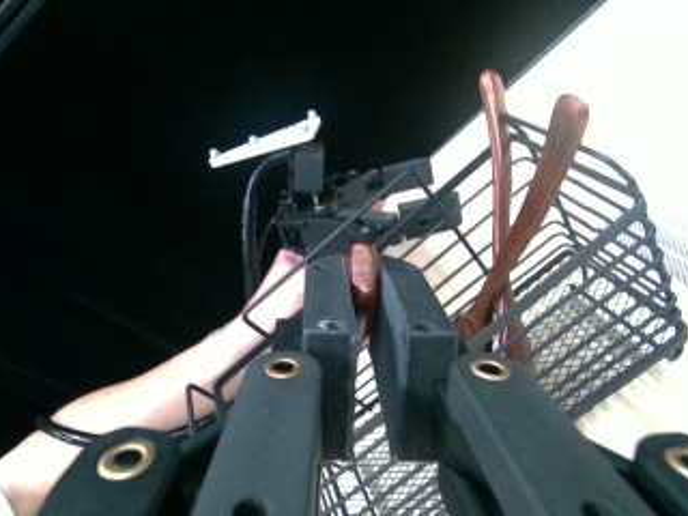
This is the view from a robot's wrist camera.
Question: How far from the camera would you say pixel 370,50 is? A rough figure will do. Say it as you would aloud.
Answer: Ninety-seven centimetres

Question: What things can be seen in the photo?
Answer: A wire basket, wooden utensils, black gripper jaws, a person's arm, and a black device with a white bar.

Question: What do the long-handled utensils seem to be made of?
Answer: Wood

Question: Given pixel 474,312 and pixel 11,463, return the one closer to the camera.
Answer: Pixel 474,312

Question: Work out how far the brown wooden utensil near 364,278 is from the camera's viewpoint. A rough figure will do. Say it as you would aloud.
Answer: Ten centimetres

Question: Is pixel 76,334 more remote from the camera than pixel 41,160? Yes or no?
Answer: Yes

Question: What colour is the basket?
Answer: Black or dark grey

